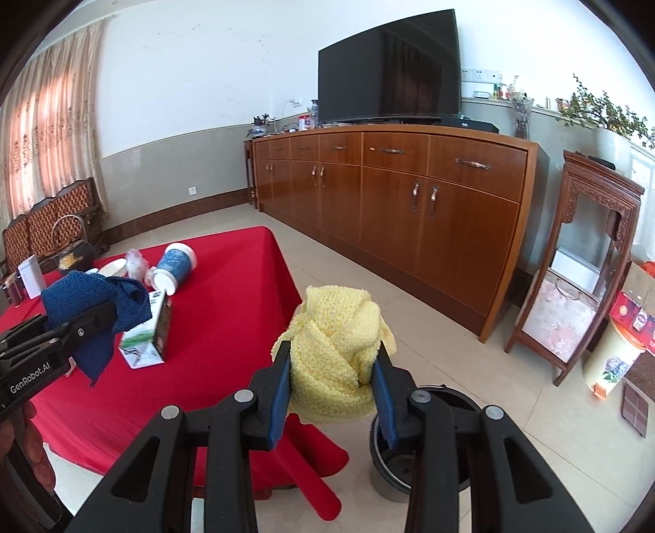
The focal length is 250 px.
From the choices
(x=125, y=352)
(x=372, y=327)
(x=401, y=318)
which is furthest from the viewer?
(x=401, y=318)

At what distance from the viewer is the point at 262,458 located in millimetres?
289

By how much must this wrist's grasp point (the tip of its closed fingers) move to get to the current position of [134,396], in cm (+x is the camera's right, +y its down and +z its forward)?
(-23.4, 9.8, 7.8)

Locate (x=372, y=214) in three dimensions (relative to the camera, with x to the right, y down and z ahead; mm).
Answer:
(208, -337, 1189)

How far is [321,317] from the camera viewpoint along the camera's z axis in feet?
0.354

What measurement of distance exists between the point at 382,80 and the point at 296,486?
5.934ft

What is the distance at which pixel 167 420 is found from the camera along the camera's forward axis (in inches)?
2.20

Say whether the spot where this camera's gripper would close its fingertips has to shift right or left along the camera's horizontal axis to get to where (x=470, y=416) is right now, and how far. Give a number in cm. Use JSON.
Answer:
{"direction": "right", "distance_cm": 4.5}

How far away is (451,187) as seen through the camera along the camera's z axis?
2.621 ft

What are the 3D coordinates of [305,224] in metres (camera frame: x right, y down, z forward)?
(-0.178, -0.420, 1.776)

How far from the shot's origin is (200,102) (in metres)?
1.931

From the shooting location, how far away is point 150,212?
85.93 inches

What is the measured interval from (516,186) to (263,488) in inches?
41.56

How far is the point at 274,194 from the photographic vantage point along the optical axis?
6.737 ft

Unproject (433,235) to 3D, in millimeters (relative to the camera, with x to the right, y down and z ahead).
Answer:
(416, -194, 944)

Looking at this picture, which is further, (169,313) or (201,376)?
(169,313)

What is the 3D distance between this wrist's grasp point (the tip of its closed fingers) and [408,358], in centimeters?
79.7

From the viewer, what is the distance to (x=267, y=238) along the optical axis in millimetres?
600

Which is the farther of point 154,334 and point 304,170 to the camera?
point 304,170

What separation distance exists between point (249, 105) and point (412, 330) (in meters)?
2.865

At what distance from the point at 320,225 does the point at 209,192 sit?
1.717 m

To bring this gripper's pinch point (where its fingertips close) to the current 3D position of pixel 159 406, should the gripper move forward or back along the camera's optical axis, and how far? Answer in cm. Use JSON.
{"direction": "forward", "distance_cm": 7.5}

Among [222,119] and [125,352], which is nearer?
[125,352]

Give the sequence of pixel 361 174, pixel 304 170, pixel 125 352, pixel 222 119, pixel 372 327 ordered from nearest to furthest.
pixel 372 327, pixel 125 352, pixel 361 174, pixel 304 170, pixel 222 119

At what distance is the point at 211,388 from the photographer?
232mm

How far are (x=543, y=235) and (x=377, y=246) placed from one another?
85.9 cm

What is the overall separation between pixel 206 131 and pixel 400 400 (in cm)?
299.9
